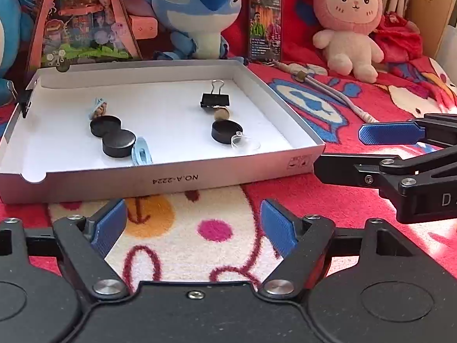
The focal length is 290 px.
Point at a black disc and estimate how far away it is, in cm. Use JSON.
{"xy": [118, 144], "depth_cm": 26.4}
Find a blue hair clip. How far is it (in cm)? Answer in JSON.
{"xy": [144, 152], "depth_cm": 26.0}
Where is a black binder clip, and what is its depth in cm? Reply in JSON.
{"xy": [211, 100], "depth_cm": 35.4}
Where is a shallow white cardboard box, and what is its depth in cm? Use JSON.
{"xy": [48, 158], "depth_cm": 25.0}
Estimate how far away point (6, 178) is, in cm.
18.1
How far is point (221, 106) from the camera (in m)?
0.352
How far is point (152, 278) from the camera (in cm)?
17.1
